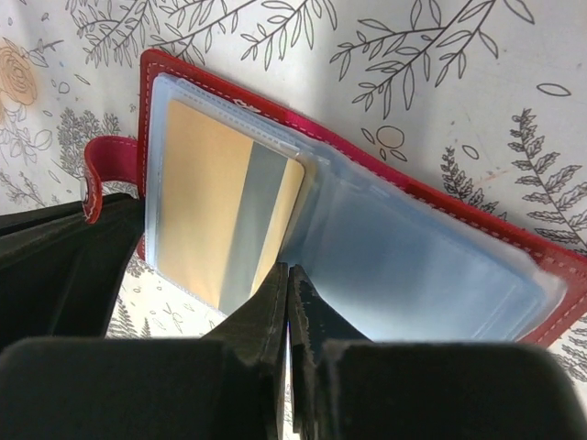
**the depth at pixel 6,41? No need to be exact.**
Along the camera's viewing axis, pixel 6,41 is 18cm out.

**Looking at this photo, is pixel 359,49 or pixel 184,53 farther from where the picture was taken?**
When pixel 359,49 and pixel 184,53 are compared by camera distance, the farther is pixel 184,53.

**How far does pixel 371,257 lie from the point of view of this shot? No need to be exact.**
The camera is separated from pixel 371,257 by 13cm.

